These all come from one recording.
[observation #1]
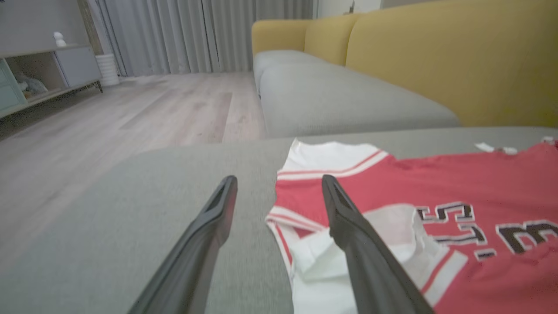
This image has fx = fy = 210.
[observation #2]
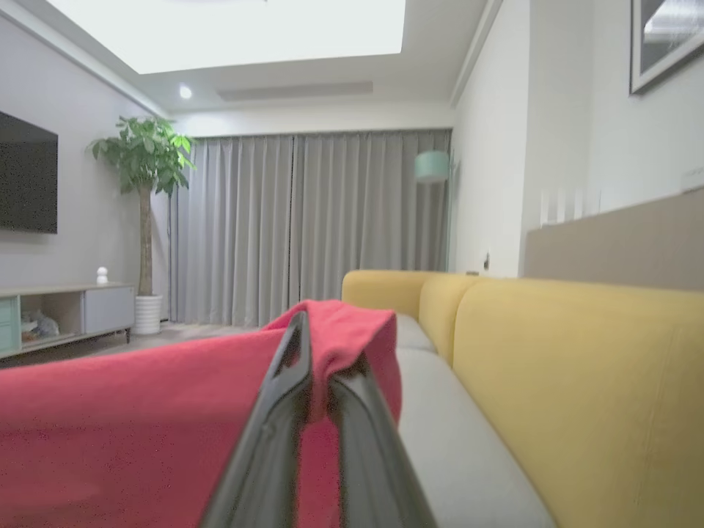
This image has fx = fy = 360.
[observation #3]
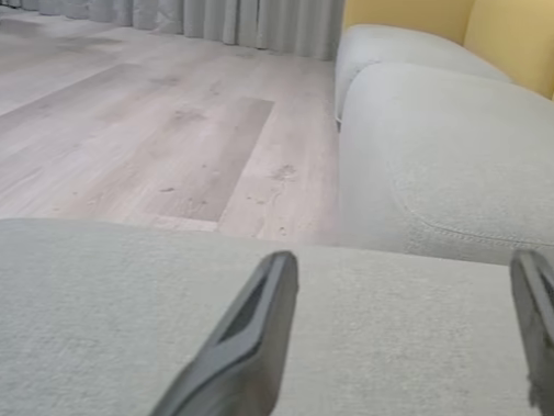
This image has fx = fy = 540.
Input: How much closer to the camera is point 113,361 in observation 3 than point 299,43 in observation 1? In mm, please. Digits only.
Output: 2244
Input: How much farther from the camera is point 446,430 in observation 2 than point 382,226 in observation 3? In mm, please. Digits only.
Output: 136
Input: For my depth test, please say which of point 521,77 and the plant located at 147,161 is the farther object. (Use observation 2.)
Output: plant located at 147,161
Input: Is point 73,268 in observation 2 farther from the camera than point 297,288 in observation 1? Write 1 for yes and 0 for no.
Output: 1
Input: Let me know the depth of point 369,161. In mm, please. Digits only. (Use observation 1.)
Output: 291
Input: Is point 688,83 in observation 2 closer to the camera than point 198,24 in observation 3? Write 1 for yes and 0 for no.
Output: 1
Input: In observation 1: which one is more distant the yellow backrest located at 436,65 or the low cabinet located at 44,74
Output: low cabinet
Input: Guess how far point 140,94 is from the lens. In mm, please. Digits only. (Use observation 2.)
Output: 3379
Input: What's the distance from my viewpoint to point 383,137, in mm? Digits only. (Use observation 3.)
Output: 847
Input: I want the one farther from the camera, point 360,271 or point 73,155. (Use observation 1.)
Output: point 73,155
